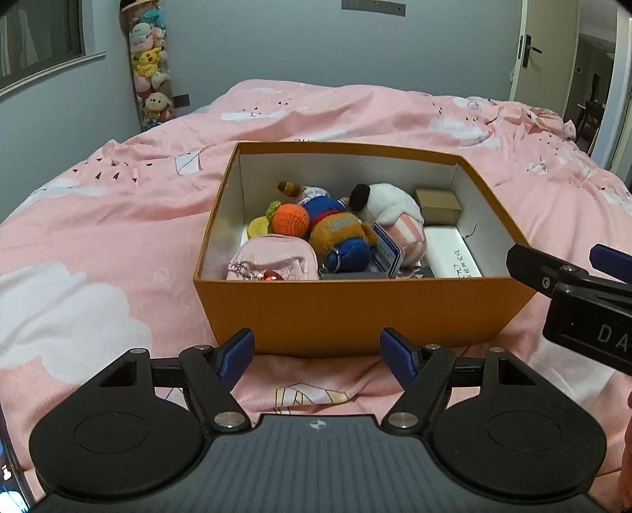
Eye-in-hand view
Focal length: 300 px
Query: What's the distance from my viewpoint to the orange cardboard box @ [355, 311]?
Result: 8.4 inches
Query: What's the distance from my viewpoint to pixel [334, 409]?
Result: 9.3 inches
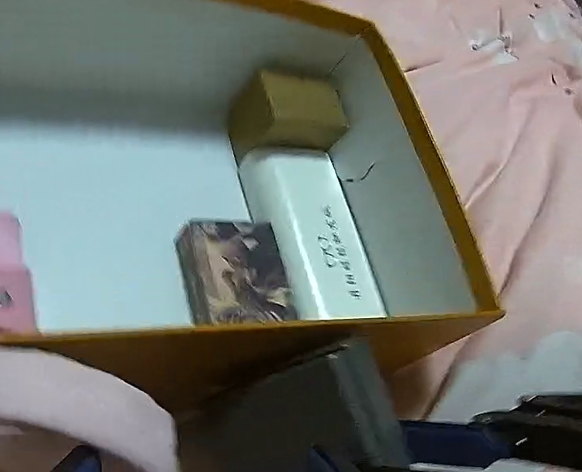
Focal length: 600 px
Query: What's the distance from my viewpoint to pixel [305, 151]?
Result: 16.2 inches
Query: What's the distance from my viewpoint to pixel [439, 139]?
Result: 17.2 inches
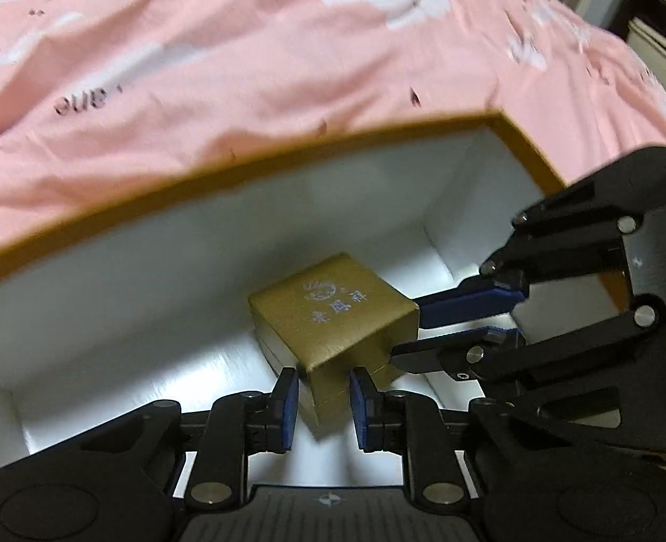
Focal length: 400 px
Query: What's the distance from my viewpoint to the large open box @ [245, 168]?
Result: 5.3 inches
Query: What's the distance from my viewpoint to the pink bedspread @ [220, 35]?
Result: 13.0 inches
